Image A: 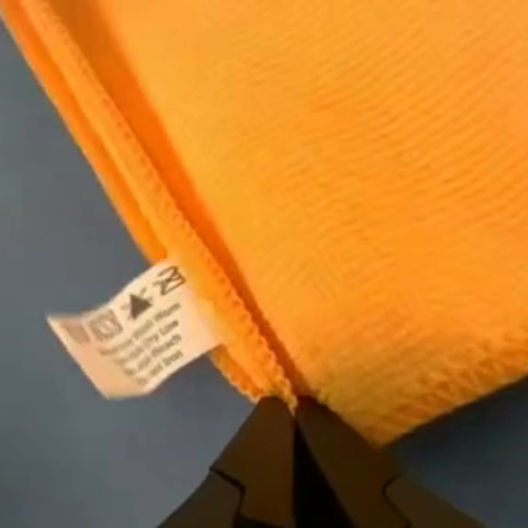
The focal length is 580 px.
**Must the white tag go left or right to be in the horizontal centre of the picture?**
Right.

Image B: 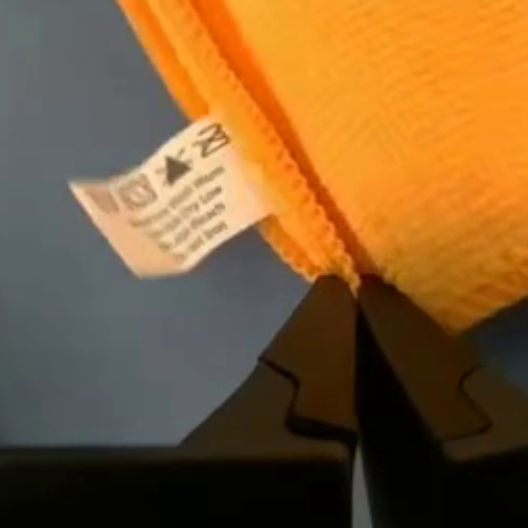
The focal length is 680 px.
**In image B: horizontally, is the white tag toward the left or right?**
Left.

